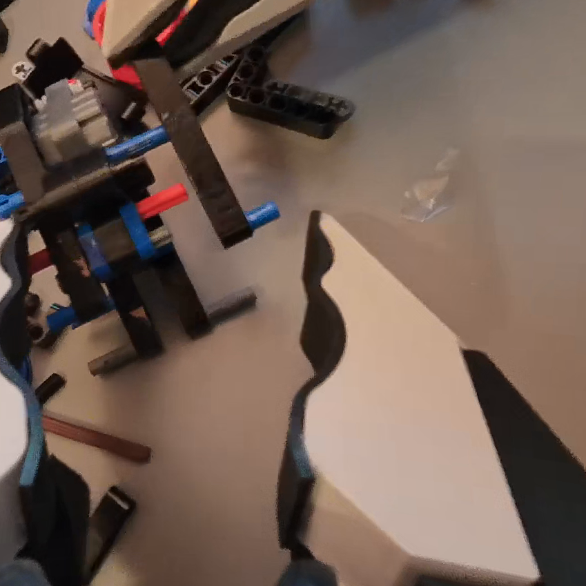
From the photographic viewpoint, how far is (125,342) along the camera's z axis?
0.17 meters

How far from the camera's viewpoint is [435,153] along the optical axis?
0.628 ft

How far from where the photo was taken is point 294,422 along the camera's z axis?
0.263ft

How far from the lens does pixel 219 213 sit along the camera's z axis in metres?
0.13

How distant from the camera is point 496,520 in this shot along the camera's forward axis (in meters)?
0.07

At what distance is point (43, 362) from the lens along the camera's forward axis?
16.9 cm

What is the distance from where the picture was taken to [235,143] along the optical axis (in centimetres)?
19.3

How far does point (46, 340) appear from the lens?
166mm

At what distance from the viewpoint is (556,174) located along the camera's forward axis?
0.19 m
